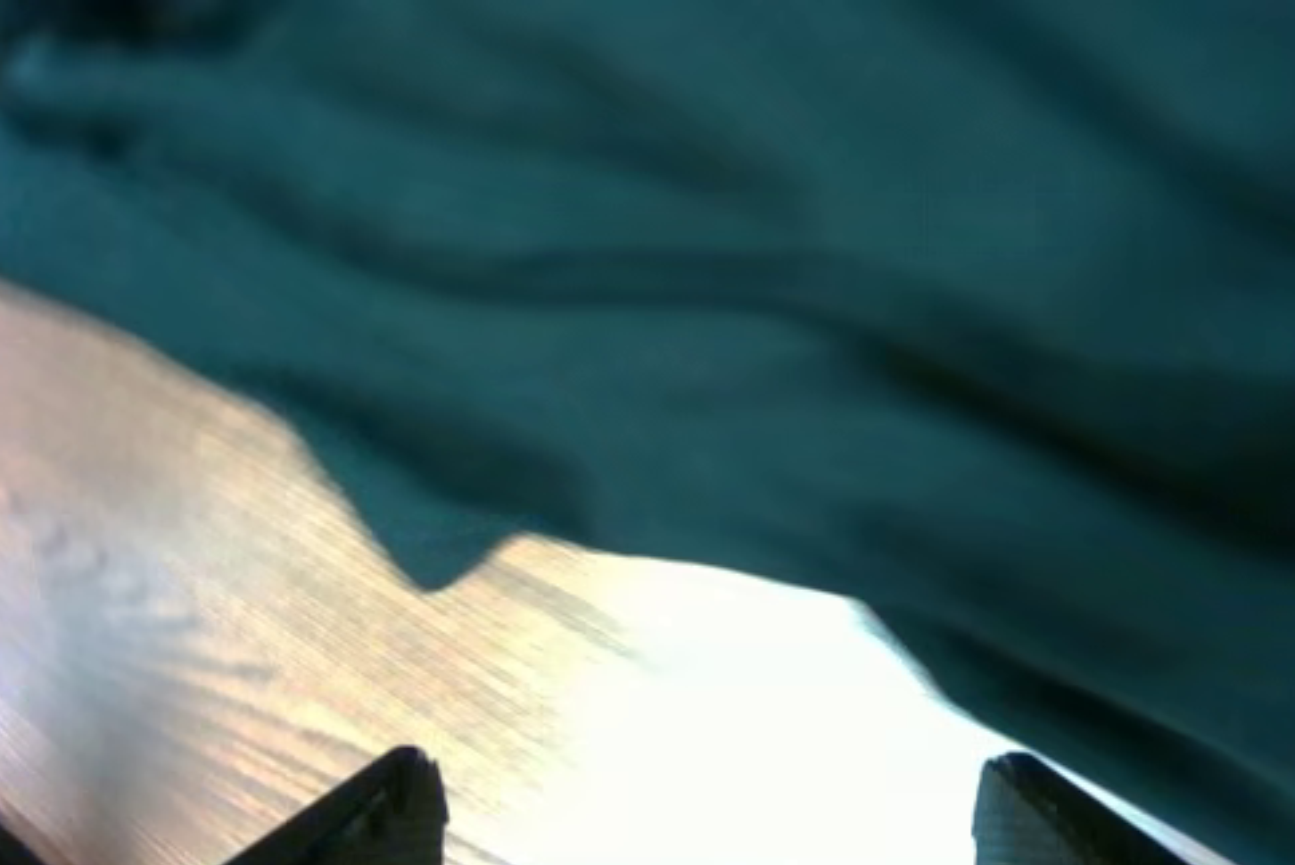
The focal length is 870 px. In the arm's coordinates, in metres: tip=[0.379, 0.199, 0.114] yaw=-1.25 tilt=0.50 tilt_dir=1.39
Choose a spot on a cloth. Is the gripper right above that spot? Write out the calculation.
Cloth: pixel (1002, 317)
Going straight down, the gripper lands at: (923, 553)
Offset right in the picture ≈ 0.012 m
Offset up in the picture ≈ 0.051 m
Picture right, in the arm's axes = (cos(yaw), sin(yaw)) = (cos(-1.25), sin(-1.25)) = (0.315, -0.949)
Picture up, in the arm's axes = (-sin(yaw), cos(yaw)) = (0.949, 0.315)
Move = offset right × picture right + offset up × picture up = 0.012 × (0.315, -0.949) + 0.051 × (0.949, 0.315) = (0.052, 0.005) m
Target = tip + move = (0.379, 0.199) + (0.052, 0.005) = (0.431, 0.204) m
Length of the move = √(0.052² + 0.005²) = 0.052 m
Lined up (within 0.02 m)? 0.052 ≥ 0.02, so no
